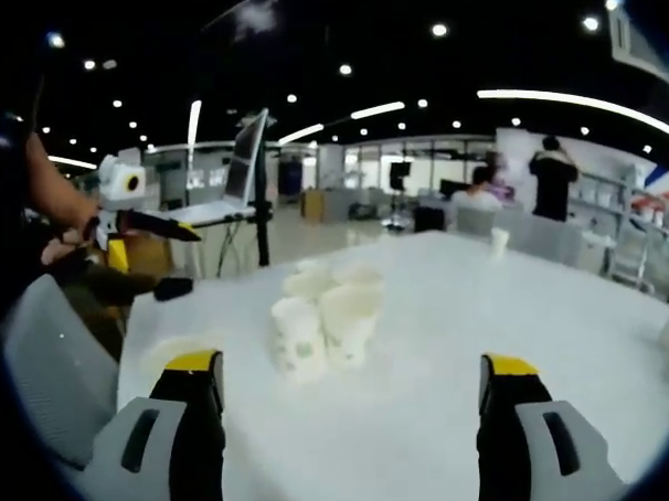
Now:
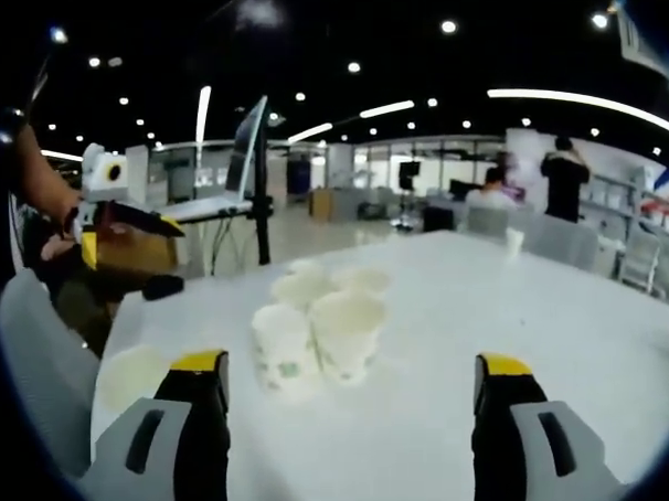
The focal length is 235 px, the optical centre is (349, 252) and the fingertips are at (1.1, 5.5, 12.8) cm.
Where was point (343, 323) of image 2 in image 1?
[347, 313]
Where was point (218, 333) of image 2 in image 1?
[232, 328]
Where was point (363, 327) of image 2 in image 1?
[363, 316]
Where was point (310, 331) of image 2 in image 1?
[320, 319]
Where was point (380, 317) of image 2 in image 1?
[377, 307]
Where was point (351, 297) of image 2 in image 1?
[352, 291]
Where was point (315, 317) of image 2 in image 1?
[323, 307]
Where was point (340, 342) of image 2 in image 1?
[344, 329]
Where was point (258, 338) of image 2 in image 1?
[279, 324]
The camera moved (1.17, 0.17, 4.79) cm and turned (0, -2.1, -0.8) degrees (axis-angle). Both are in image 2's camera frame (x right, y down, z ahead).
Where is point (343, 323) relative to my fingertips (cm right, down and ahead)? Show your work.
Match in image 1: (347, 313)
Lens distortion: small
Without the rotation = (347, 313) rotated by (0, 2.1, 0.8) degrees = (355, 313)
Shift in x = 355 - 343 = 12 px
Pixels from centre = 355 - 349 = 6 px
Depth = (focal length * move right - pixels from centre * move ahead) / shift = (235 * 1.17 - 6 * 4.79) / 12 = (274.95 - 28.74) / 12 = 246.21 / 12 = 20.5 cm
Right of the camera: about -0.5 cm
Down from the camera: about 6.5 cm
Offset = (right, down, depth) - fingertips = (-0.5, 6.5, 20.5) - (1.1, 5.5, 12.8) = (-1.6, 1.0, 7.7) cm
Between the fingers? no
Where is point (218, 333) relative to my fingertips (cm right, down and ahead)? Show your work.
Match in image 1: (232, 328)
Lens distortion: too large to triangulate
Estimated depth: about 27.8 cm
Right of the camera: about -18.5 cm
Down from the camera: about 11.4 cm
Offset = (right, down, depth) - fingertips = (-18.5, 11.4, 27.8) - (1.1, 5.5, 12.8) = (-19.6, 5.9, 15.0) cm
Between the fingers? no
